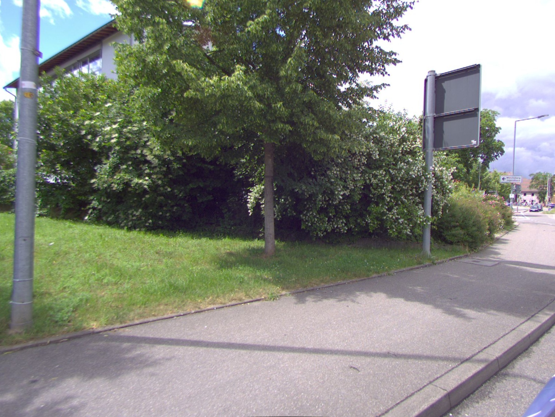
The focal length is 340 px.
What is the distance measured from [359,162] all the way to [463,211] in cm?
398

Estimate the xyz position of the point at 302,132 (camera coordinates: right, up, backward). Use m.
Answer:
(0.47, 1.36, -6.43)

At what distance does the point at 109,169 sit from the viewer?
418 inches

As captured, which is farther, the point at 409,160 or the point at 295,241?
the point at 295,241

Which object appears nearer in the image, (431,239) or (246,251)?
(246,251)

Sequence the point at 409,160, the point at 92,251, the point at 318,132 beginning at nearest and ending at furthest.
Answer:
the point at 318,132 < the point at 92,251 < the point at 409,160

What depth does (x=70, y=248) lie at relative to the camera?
7.41 metres

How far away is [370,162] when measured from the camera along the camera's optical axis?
32.3 ft

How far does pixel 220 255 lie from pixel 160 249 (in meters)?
1.56

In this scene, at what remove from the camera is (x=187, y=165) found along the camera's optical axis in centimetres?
1319

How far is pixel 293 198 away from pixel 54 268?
20.8 feet

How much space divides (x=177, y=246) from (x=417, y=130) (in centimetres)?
730

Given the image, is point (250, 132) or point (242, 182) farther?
point (242, 182)

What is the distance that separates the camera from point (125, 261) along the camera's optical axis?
20.0ft

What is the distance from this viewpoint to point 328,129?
629cm

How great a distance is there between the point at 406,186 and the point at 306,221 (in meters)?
2.81

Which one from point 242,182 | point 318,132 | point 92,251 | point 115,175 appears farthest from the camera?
point 242,182

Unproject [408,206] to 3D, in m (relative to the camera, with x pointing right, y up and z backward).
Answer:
(3.46, 0.04, -8.98)

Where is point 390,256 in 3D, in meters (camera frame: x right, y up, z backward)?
(2.64, -1.08, -7.95)

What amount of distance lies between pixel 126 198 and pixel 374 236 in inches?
312

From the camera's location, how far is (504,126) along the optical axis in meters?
54.8

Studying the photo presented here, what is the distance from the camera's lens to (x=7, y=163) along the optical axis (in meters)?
14.8

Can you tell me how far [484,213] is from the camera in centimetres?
1174
